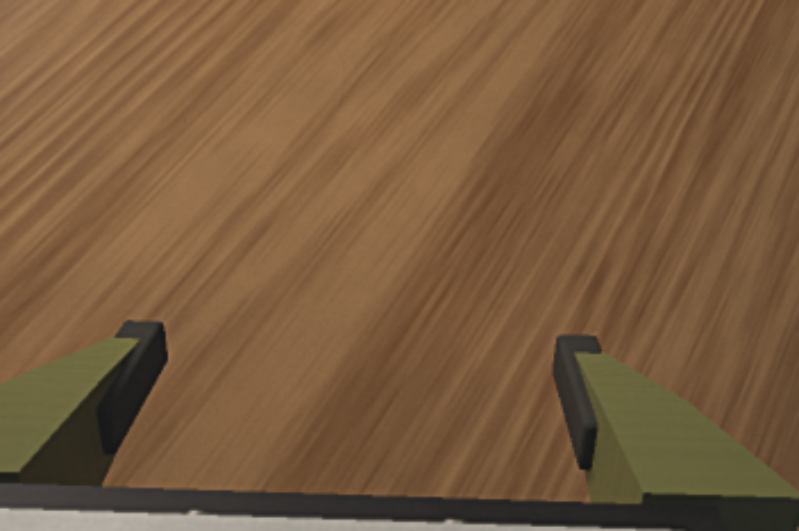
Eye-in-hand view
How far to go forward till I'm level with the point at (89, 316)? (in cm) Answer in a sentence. Moving straight along its axis, the tool tip reaches the level of the point at (89, 316) after 7.8 centimeters.
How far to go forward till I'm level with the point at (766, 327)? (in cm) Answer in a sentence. Moving straight along its axis, the tool tip reaches the level of the point at (766, 327) after 12.4 centimeters.
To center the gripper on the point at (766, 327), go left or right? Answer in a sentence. Compared with the jaws, the point at (766, 327) is off to the right.
